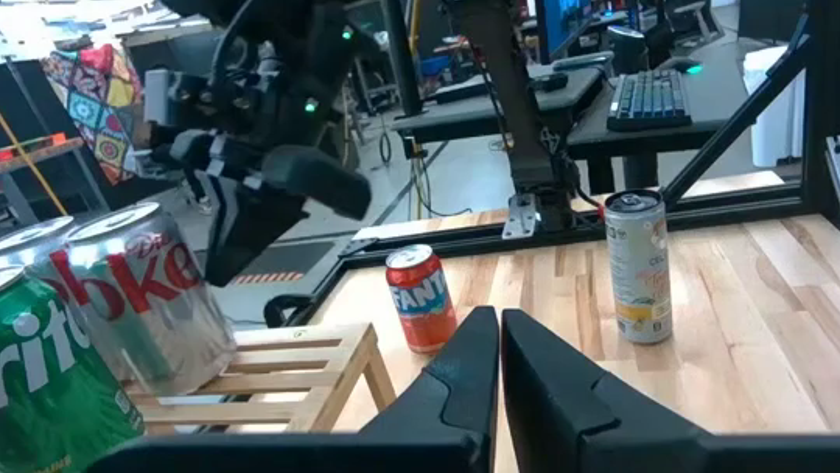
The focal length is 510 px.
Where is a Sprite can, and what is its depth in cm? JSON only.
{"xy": [45, 413], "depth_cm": 24.7}
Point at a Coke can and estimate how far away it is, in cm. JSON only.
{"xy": [24, 249], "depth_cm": 32.3}
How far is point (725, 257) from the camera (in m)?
0.642
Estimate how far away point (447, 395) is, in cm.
6.7
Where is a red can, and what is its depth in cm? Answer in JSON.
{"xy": [414, 274], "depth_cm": 55.3}
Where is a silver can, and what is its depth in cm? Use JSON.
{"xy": [632, 207], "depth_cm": 48.1}
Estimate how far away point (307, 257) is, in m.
3.178
